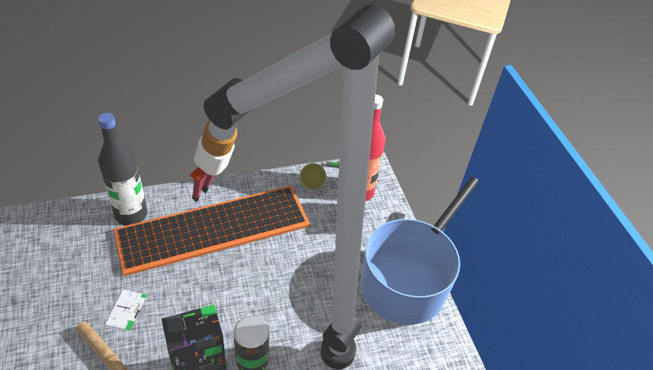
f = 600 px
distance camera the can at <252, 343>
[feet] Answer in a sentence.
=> The range from the camera to the can at <252, 343> is 4 feet.
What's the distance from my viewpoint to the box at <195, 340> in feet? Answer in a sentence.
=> From the lens, the box at <195, 340> is about 3 feet away.
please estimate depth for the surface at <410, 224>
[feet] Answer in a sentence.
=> Measured from the camera, the surface at <410, 224> is 4 feet away.
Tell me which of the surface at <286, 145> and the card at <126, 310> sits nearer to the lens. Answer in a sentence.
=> Comparing the surface at <286, 145> with the card at <126, 310>, the nearer to the camera is the card at <126, 310>.
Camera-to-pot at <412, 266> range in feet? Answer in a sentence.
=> The distance between the camera and the pot at <412, 266> comes out to 5 feet.
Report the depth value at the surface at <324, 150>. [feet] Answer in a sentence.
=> The camera is separated from the surface at <324, 150> by 9 feet.
